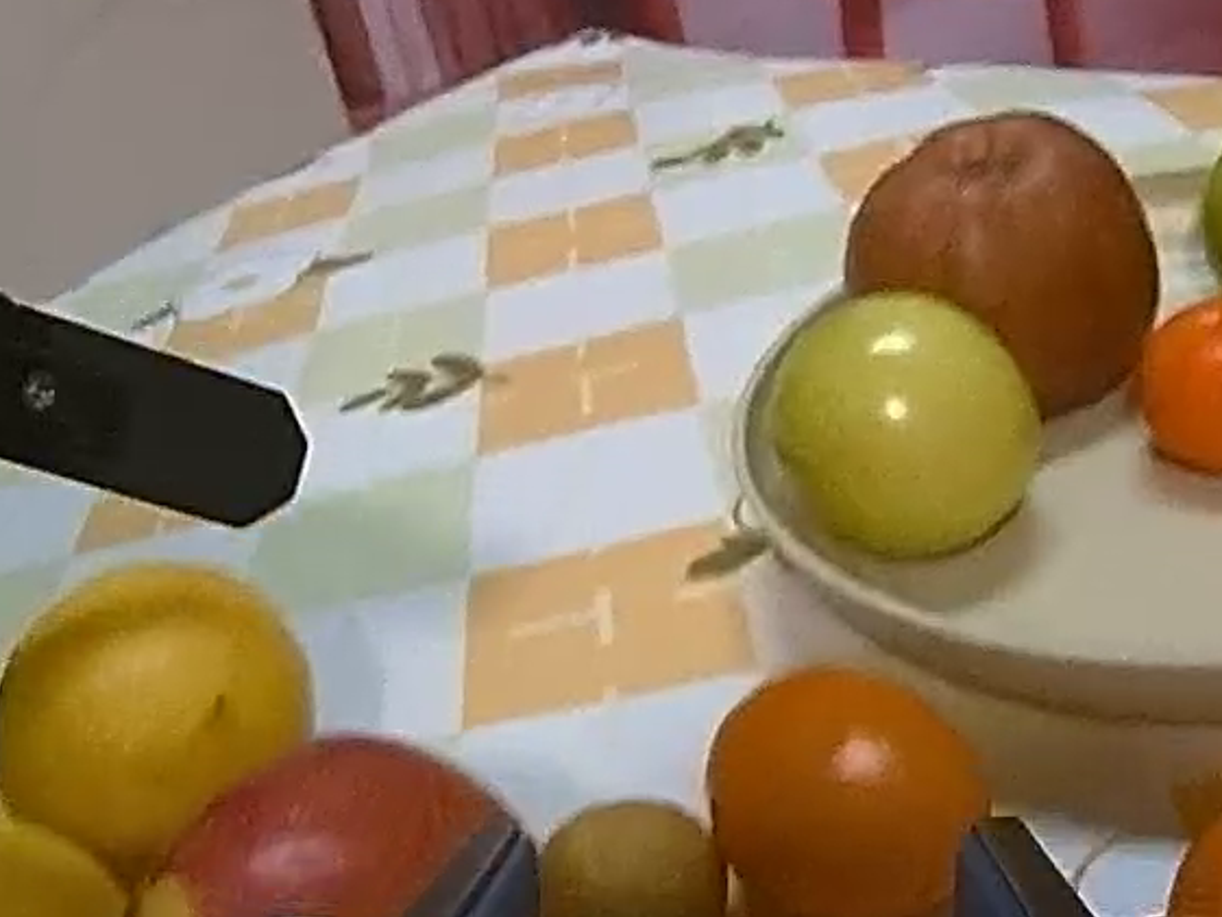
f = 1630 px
Suppose the image is cut in two down the middle and only the left piece is saved. Is the yellow fruit near <149, 687> in the saved piece?
[a] yes
[b] no
Answer:
a
Which would be the incorrect pick if the instruction was 'take the one on the right in this view', the yellow fruit near <149, 687> or the green apple near <900, 401>?
[a] the yellow fruit
[b] the green apple
Answer:
a
